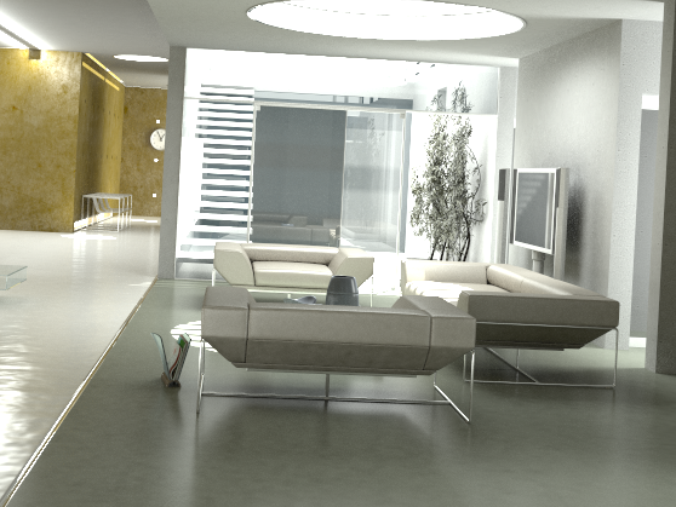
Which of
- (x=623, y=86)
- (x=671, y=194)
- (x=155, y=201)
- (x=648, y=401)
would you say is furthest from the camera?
(x=155, y=201)

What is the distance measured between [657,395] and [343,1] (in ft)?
16.4

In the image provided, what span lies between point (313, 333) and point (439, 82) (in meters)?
7.41

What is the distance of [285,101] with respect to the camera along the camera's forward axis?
1246cm

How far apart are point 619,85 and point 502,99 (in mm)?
3983

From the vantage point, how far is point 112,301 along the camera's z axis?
1009 cm

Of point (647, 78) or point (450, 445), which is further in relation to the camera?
point (647, 78)

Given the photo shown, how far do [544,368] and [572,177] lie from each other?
266 centimetres

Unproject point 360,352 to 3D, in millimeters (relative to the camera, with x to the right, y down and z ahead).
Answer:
(119, 531, 5850)

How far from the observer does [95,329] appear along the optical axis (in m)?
8.36

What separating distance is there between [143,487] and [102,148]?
1945cm

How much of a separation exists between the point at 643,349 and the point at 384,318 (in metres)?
4.00

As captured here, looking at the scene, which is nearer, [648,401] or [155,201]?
[648,401]

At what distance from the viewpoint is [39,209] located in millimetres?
19256

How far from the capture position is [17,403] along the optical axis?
18.8ft

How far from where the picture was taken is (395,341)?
229 inches

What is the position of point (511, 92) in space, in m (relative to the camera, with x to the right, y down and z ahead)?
(2.06, -1.91, 12.72)

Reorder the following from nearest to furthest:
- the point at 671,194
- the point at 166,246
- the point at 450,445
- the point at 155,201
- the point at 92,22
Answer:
the point at 450,445 < the point at 671,194 < the point at 166,246 < the point at 92,22 < the point at 155,201

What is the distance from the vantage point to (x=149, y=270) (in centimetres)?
1330

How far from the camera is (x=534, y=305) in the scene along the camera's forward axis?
7.10 m

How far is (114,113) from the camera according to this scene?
25017mm

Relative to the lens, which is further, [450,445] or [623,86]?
[623,86]

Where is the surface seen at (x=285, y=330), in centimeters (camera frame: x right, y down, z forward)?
(-28, 41, 574)
